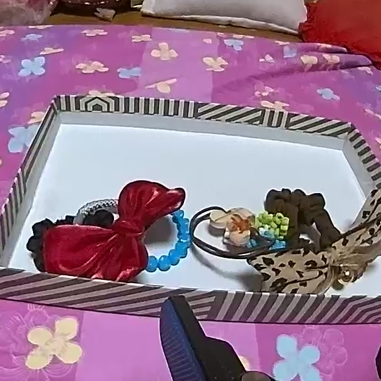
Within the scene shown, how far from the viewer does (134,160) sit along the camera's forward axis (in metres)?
0.371

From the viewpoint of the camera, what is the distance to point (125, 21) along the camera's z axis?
833 millimetres

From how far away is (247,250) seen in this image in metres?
0.289

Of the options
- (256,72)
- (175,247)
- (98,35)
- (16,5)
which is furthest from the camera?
(16,5)

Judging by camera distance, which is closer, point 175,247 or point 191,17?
point 175,247

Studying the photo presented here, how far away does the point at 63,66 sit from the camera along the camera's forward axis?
526mm

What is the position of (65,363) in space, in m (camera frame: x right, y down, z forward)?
(-0.071, 0.105, 0.217)

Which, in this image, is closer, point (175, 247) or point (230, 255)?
point (230, 255)

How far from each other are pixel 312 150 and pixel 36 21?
0.584m

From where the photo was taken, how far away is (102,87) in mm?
488

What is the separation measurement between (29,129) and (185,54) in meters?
0.298

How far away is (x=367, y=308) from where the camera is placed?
25.2cm

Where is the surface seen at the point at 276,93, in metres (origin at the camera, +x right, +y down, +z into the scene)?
(0.124, -0.131, 0.536)

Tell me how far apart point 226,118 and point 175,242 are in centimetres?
16.5

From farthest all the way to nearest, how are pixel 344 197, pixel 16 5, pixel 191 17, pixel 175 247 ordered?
pixel 191 17
pixel 16 5
pixel 344 197
pixel 175 247

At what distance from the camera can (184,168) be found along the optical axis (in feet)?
1.222

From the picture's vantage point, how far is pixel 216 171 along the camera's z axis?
37.6 centimetres

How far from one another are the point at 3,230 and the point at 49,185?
0.283ft

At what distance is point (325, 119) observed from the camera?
0.416 meters

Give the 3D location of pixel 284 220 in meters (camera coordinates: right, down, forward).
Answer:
(0.073, 0.022, 0.302)

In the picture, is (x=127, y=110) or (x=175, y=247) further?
(x=127, y=110)

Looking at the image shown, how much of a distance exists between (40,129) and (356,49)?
0.677 m

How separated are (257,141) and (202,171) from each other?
0.290 feet
